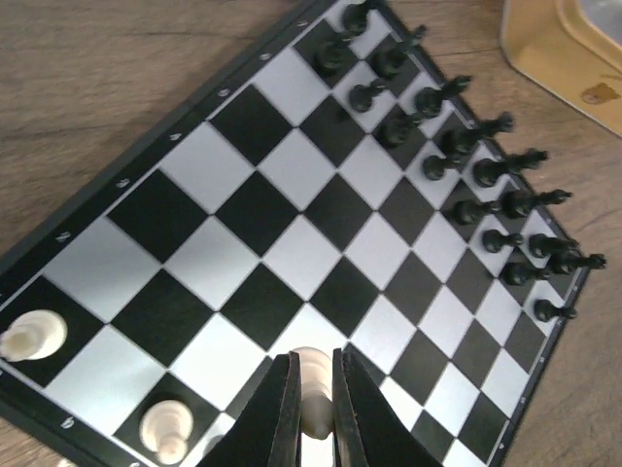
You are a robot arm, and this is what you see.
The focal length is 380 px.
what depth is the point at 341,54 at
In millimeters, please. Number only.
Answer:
210
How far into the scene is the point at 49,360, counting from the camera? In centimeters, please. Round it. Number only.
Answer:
15
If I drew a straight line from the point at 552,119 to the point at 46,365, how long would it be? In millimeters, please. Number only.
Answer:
378
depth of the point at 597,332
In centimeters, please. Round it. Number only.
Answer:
31
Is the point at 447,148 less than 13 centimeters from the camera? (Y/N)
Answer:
N
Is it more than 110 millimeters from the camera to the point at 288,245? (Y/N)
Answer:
Y
